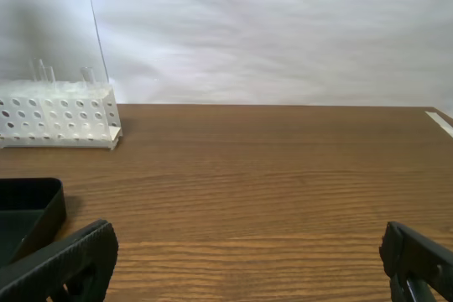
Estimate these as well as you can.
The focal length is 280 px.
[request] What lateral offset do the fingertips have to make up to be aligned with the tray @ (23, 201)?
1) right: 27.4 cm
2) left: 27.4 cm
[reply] 2
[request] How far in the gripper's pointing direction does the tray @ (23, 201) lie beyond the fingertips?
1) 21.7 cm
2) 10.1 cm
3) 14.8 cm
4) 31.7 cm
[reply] 3
